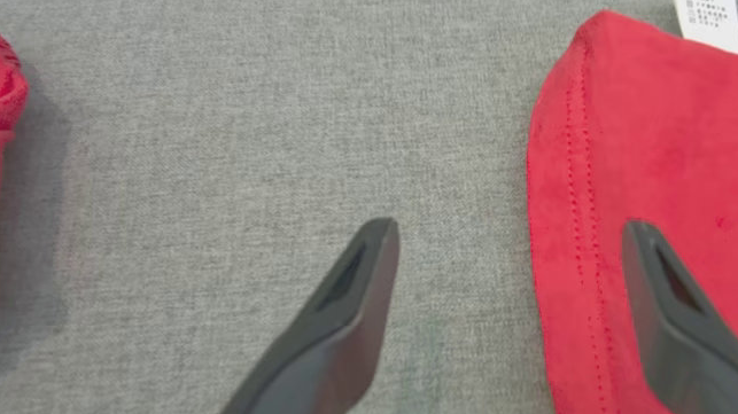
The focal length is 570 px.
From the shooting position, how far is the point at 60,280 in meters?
0.166

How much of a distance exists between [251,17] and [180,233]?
8.4 centimetres

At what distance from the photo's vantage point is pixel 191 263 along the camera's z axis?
163mm

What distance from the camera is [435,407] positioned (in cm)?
13.3

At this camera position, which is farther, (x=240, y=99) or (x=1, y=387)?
(x=240, y=99)

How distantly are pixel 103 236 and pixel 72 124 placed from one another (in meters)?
0.044

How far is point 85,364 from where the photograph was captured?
154 mm

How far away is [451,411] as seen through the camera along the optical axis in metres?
0.132

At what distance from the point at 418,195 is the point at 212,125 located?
68 mm

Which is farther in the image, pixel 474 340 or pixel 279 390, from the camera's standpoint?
pixel 474 340

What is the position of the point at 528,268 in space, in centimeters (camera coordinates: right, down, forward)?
(4.2, 1.7, 14.6)

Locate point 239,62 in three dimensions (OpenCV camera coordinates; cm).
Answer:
(-4.1, -4.8, 19.7)

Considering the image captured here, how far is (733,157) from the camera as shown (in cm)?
14.9

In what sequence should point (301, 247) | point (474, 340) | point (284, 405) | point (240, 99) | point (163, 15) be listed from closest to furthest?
point (284, 405) → point (474, 340) → point (301, 247) → point (240, 99) → point (163, 15)

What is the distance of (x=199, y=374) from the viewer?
0.484ft

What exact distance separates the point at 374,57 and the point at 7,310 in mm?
124

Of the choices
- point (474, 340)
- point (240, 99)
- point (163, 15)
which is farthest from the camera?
point (163, 15)

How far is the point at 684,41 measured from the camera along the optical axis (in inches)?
6.35

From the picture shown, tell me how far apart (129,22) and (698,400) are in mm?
214

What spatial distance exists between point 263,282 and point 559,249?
0.256ft

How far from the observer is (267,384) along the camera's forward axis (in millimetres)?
74

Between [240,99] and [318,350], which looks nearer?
[318,350]

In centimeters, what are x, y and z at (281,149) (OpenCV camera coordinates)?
(-2.5, -1.7, 17.6)
